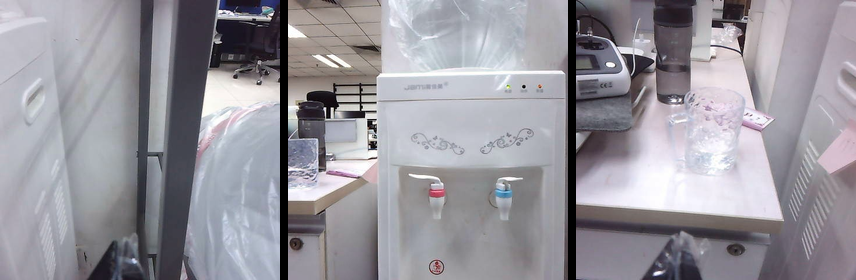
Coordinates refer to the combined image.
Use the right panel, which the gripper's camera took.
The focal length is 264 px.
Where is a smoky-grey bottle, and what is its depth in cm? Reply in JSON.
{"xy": [672, 52], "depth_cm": 48.7}
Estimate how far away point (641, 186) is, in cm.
33.4
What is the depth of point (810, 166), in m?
0.488
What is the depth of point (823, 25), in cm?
46.2
